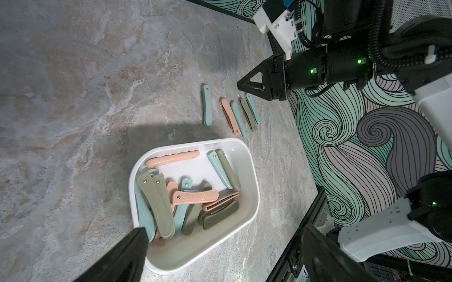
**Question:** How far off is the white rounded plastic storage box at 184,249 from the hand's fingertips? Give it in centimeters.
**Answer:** 22

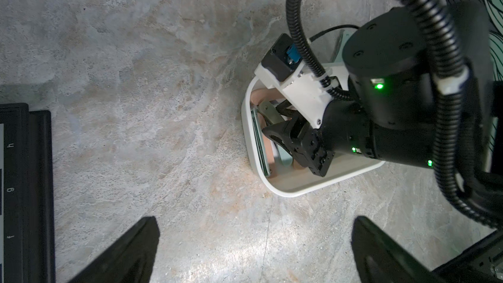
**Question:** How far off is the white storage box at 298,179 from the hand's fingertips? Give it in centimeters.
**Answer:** 21

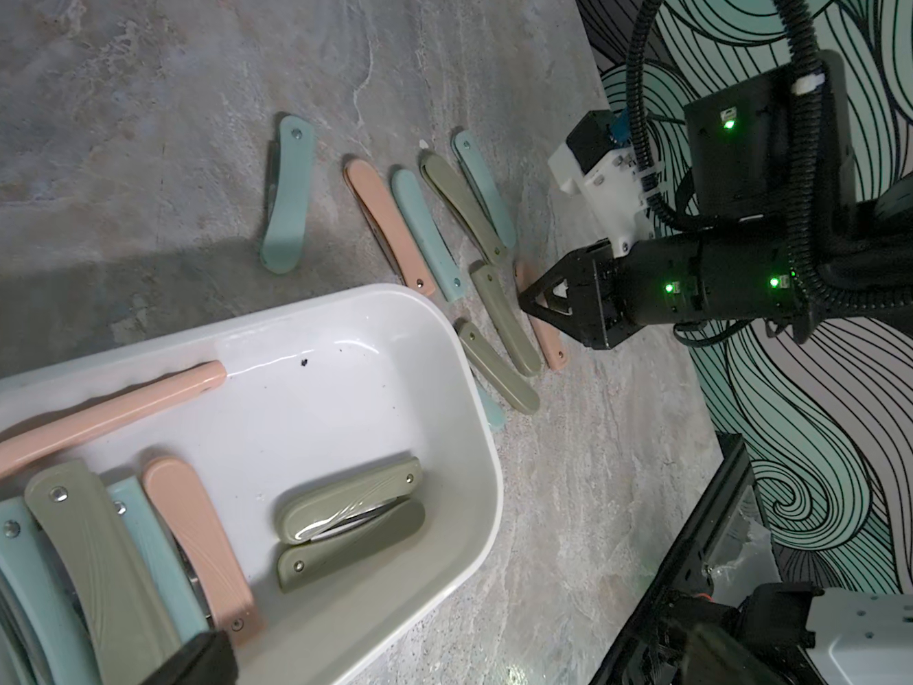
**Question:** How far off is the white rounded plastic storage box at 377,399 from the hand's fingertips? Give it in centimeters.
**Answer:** 23

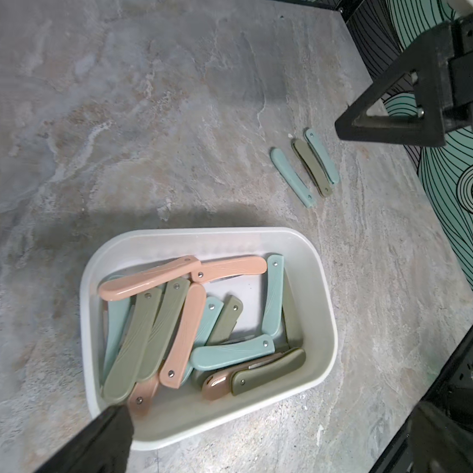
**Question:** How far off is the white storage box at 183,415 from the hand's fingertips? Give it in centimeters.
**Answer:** 19

